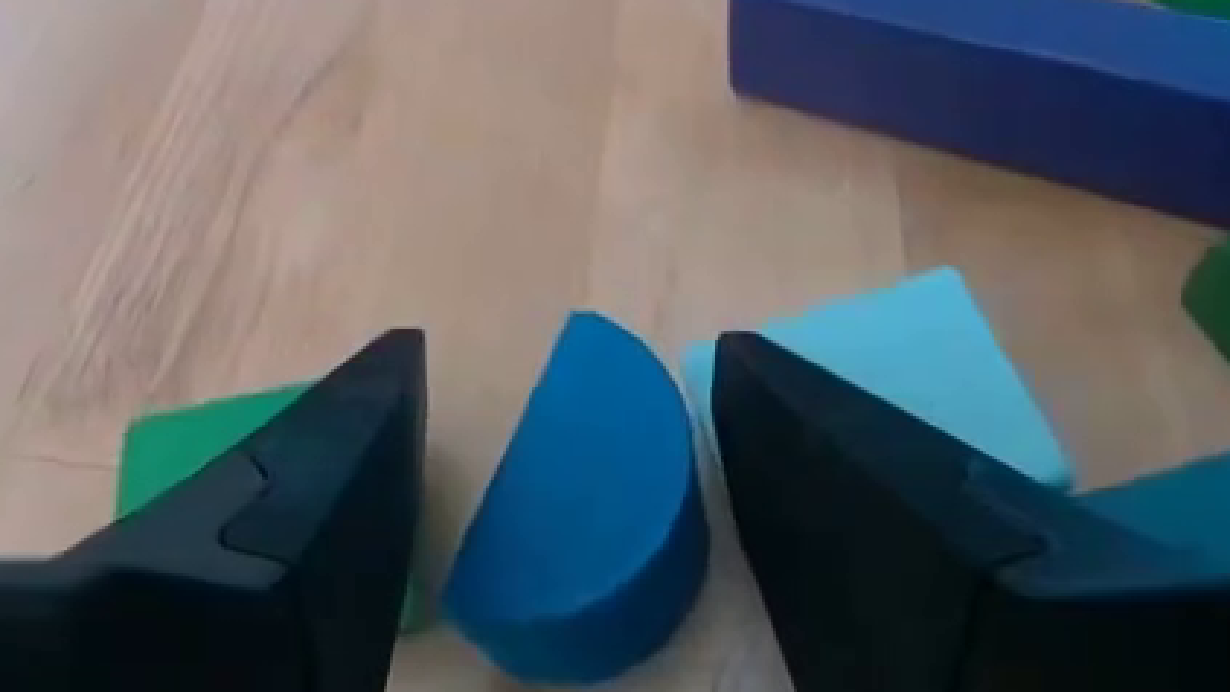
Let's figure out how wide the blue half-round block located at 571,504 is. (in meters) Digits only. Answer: 0.027
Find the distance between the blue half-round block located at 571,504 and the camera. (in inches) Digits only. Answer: 3.9
